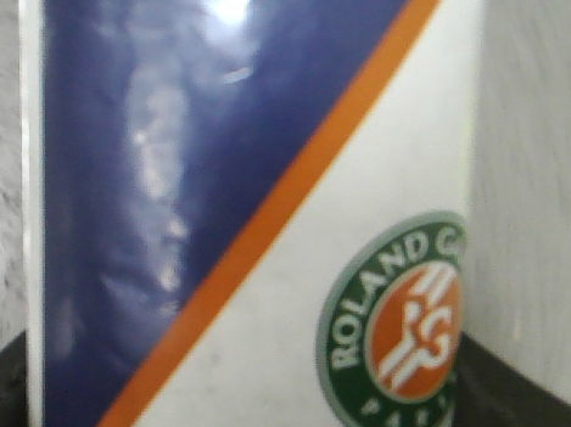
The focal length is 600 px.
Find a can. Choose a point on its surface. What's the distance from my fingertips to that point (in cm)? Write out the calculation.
Where the fingertips would meet: pixel (235, 345), depth ≈ 11.7 cm
Can: pixel (250, 73), depth ≈ 6.5 cm
Ahead = object depth - fingertip depth = 6.5 - 11.7 = -5.2 cm
Right of the fingertips ≈ 0.0 cm
Down from the fingertips ≈ -4.4 cm
Straight-line distance = √(ahead² + right² + down²) = √((-5.2)² + 0.0² + (-4.4)²) = 6.8 cm
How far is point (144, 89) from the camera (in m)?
0.07
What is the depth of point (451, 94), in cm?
6.9
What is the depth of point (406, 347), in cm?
7.4
